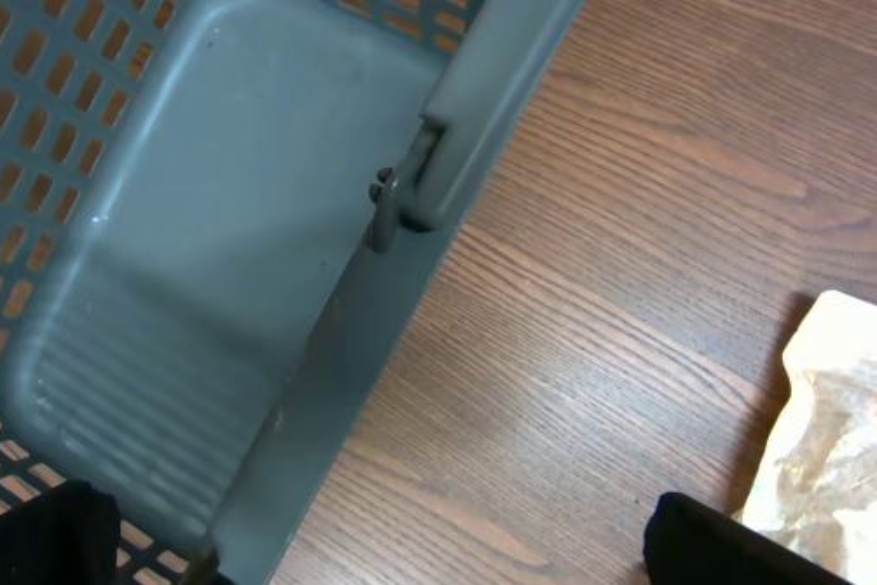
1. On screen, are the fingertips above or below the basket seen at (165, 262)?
below
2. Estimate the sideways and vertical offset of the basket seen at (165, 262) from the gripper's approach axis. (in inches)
left: 5.8 inches; down: 2.6 inches
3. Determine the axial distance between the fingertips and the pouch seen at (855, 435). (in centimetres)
17.3 centimetres
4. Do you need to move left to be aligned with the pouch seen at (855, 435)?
no
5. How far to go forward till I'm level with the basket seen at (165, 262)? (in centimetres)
29.8 centimetres
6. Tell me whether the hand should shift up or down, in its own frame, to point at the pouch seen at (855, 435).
down
